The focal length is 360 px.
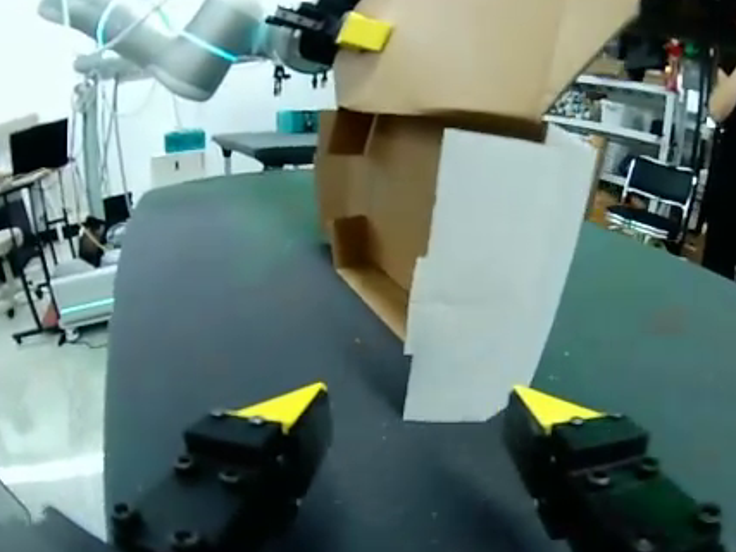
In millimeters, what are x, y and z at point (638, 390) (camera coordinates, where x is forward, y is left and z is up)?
(176, -170, -78)

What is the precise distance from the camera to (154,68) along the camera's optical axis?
1.226 ft

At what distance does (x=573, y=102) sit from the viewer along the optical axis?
2.224 metres

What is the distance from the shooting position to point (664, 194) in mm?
1195

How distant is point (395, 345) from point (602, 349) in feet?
0.500

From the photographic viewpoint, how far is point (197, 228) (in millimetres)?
419

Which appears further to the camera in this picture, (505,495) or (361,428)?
(361,428)

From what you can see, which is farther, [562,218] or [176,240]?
[176,240]

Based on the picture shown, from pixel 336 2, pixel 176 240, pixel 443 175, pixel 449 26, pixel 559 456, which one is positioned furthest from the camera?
pixel 176 240

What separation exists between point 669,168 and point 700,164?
0.824m

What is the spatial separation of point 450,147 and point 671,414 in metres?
0.207

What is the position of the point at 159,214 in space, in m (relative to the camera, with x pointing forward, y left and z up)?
(0.469, 0.314, 0.084)

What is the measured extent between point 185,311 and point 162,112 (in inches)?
117.71

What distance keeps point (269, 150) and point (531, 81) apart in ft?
4.395

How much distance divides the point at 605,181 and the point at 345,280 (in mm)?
2607

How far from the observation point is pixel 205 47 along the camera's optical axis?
37.2cm

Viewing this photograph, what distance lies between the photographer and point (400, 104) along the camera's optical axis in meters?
0.188

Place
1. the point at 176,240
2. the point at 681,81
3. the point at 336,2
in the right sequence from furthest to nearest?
the point at 681,81
the point at 176,240
the point at 336,2

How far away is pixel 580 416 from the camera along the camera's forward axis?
0.250 feet

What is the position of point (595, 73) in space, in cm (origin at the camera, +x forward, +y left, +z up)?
(189.8, -158.8, 144.4)

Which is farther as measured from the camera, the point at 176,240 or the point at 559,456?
the point at 176,240

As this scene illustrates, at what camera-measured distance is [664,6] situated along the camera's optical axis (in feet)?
5.284

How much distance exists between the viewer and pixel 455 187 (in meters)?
0.117
